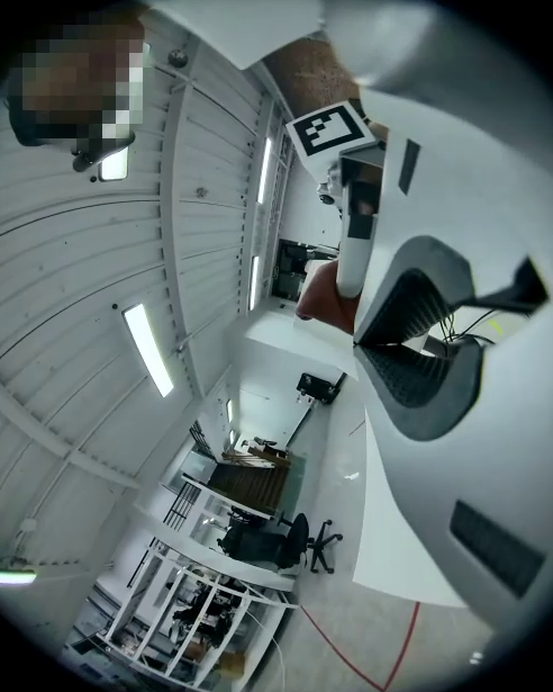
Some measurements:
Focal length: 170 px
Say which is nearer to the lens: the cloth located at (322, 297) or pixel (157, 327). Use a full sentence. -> The cloth located at (322, 297) and pixel (157, 327) differ in depth, and the closer of them is the cloth located at (322, 297).
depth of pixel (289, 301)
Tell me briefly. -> The photo places pixel (289, 301) at a depth of 15.2 ft.
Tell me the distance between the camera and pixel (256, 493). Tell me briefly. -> The camera's distance to pixel (256, 493) comes out to 12.0 ft.
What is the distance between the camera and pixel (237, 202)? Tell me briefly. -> The depth of pixel (237, 202) is 7.9 ft.
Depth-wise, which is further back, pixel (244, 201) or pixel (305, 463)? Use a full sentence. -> Depth comparison of pixel (244, 201) and pixel (305, 463): the farther is pixel (305, 463).
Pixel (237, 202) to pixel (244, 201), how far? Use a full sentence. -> The actual distance between pixel (237, 202) and pixel (244, 201) is close to 0.8 ft.
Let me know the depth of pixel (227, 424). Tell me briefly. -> Pixel (227, 424) lies at roughly 15.4 ft from the camera.
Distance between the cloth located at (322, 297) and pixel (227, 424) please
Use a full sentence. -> distance from the cloth located at (322, 297) to pixel (227, 424) is roughly 17.6 ft
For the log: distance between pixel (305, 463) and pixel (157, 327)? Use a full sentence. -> The direct distance between pixel (305, 463) and pixel (157, 327) works out to 12.1 ft.
